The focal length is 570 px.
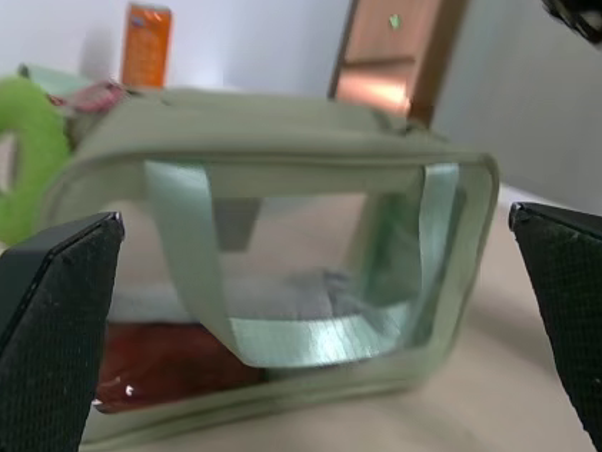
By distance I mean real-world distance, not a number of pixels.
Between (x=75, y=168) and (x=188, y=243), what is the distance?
5.2cm

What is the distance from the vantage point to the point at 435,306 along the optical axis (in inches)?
12.55

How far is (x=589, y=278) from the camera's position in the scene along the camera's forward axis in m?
0.082

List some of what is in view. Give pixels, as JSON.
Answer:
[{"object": "small lime-green fuzzy ring keychain", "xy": [6, 158]}]

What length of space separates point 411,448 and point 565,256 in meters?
0.261

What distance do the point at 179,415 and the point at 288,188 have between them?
5.14 inches

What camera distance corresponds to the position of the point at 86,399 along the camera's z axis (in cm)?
8.2

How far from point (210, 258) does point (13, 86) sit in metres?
0.109

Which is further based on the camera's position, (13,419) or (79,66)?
(79,66)

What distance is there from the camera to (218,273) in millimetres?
233

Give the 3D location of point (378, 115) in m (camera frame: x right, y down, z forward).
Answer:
(0.042, -0.061, 0.310)

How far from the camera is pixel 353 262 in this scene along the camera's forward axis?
0.337 meters

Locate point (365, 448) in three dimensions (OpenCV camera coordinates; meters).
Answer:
(0.035, 0.121, 0.314)

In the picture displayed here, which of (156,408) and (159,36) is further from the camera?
(159,36)

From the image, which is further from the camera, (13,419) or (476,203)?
(476,203)

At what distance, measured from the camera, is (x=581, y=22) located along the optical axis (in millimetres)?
270

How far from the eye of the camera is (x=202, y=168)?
0.216 m

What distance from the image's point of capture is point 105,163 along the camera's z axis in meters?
0.201
